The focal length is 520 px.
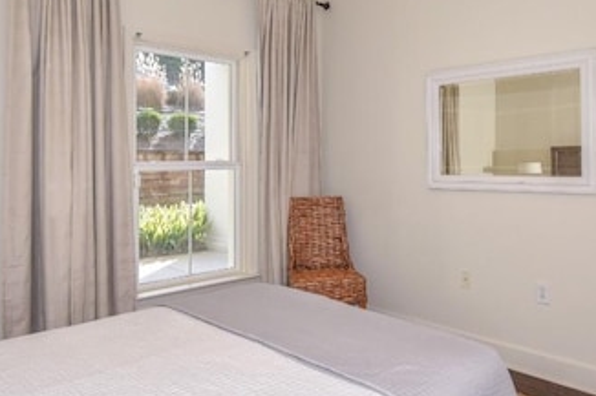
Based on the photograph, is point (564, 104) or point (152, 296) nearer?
point (564, 104)

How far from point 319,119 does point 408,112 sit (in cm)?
78

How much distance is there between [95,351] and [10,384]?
11.1 inches

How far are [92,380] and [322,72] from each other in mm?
3103

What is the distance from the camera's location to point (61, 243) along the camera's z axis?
2778mm

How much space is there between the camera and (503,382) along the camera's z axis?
1.57m

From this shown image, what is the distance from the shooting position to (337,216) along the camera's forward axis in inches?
152

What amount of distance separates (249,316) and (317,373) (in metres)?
0.60

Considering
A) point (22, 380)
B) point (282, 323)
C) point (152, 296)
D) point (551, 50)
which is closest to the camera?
point (22, 380)

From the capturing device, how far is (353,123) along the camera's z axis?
155 inches

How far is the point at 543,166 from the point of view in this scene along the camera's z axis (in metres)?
2.89

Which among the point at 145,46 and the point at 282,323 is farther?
the point at 145,46

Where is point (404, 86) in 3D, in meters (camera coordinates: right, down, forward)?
(0.75, -0.78, 3.56)

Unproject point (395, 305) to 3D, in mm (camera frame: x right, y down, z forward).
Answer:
(711, 765, 3737)

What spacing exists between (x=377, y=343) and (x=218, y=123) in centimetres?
237

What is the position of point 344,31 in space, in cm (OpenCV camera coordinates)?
(37, -129, 396)

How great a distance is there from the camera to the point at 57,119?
9.06 feet

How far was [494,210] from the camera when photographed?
123 inches

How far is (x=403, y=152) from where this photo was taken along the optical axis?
361cm

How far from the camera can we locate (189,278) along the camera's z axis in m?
3.58

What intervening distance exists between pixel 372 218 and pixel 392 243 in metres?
0.25

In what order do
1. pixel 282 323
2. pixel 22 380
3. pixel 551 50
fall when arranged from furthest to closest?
pixel 551 50 > pixel 282 323 > pixel 22 380

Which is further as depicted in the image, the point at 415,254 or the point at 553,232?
the point at 415,254
